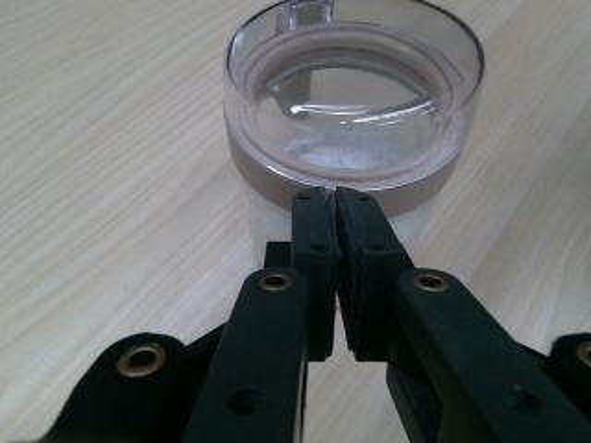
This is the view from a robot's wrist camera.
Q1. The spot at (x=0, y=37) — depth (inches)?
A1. Maybe 12.3 inches.

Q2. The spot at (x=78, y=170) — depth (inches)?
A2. Maybe 9.3 inches.

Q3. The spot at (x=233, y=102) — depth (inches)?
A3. Maybe 5.0 inches.

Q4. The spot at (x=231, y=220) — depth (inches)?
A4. Maybe 8.5 inches.

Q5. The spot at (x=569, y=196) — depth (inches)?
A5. Maybe 8.6 inches.

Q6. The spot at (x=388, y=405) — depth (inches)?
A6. Maybe 6.5 inches.

